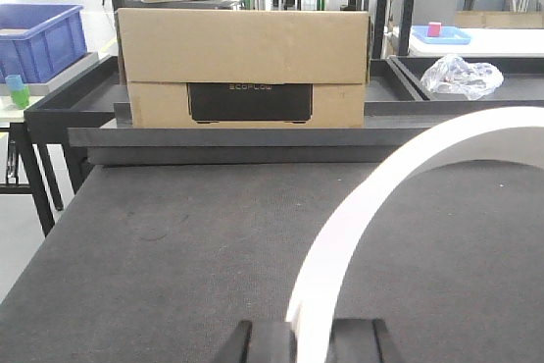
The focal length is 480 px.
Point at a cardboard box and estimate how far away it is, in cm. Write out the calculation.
Position in the image: (242, 44)
Endpoints: (124, 68), (368, 68)
Span in pixels = 368 - 124 = 244 px
Actual span: about 46.5 cm
Distance from the camera = focal length * actual span / span in pixels = 480 * 46.5 / 244 = 91.5 cm
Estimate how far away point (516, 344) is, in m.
0.546
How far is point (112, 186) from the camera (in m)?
0.885
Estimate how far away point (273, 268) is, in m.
0.676
